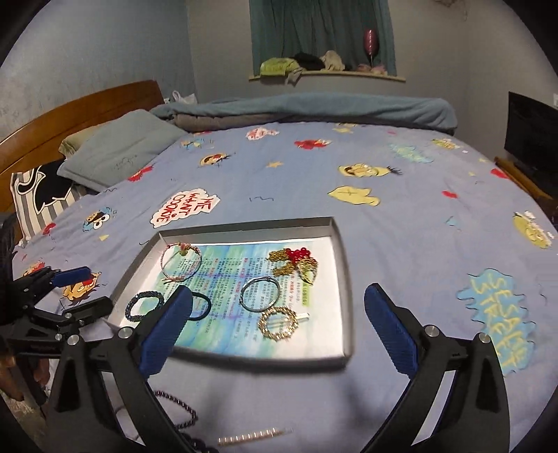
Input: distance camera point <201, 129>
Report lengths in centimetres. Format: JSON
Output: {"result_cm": 111.0}
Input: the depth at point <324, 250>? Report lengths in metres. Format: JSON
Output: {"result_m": 0.284}
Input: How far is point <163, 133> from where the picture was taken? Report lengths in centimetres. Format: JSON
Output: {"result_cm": 98.9}
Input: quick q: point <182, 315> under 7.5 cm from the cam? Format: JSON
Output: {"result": false}
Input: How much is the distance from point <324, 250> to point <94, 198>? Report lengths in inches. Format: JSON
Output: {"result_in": 31.3}
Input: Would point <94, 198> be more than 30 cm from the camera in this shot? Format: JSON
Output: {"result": true}
